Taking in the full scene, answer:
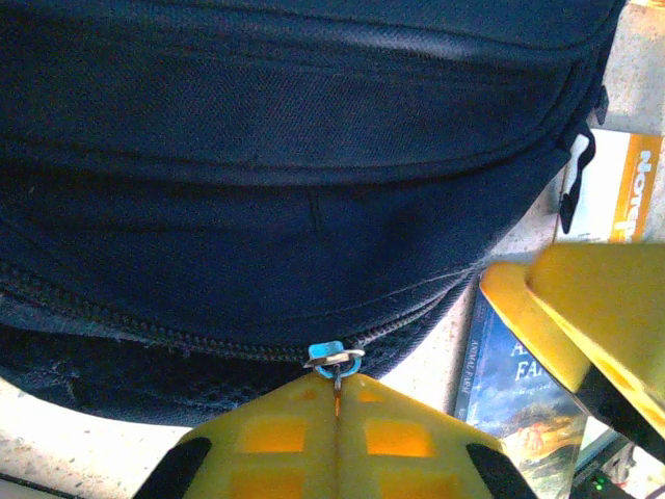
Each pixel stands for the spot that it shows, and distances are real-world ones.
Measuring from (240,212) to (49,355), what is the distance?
6.9cm

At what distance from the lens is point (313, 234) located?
134mm

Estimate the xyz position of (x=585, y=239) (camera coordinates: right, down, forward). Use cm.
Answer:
(19.3, -0.7, 30.6)

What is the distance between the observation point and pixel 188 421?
0.131 meters

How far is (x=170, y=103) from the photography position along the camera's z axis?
0.108m

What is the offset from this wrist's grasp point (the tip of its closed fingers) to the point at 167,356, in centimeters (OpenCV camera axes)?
(-5.2, -0.1, 3.1)

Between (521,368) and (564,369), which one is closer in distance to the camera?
(564,369)

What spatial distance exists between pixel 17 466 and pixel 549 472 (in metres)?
0.357

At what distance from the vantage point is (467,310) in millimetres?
250

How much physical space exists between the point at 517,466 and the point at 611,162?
0.790ft

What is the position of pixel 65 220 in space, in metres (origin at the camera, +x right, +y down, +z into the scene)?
(-0.075, -0.008, 0.113)

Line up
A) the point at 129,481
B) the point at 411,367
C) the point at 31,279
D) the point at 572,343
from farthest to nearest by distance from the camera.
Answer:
the point at 411,367
the point at 572,343
the point at 129,481
the point at 31,279

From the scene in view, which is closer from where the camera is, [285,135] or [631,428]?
[285,135]

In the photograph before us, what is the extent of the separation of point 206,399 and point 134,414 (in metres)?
0.025

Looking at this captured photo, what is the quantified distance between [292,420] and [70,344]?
0.084 m

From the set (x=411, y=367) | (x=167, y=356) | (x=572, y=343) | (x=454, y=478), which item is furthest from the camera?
(x=411, y=367)

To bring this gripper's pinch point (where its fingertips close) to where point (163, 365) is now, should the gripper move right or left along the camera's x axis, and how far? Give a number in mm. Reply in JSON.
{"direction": "left", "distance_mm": 53}

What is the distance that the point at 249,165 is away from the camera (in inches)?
4.70

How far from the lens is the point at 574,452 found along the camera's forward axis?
13.17 inches

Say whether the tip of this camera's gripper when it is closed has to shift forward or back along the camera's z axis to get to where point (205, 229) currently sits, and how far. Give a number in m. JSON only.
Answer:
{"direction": "forward", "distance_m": 0.032}

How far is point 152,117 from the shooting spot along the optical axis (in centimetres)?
10.9

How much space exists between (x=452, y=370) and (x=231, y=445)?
0.218 meters

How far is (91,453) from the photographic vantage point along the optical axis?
149 mm

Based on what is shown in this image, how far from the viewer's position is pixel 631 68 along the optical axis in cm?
28.9

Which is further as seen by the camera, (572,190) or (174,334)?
(572,190)

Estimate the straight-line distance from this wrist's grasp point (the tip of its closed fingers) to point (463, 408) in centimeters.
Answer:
19.1

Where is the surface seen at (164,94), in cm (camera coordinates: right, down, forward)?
(-4.5, -4.1, 10.7)
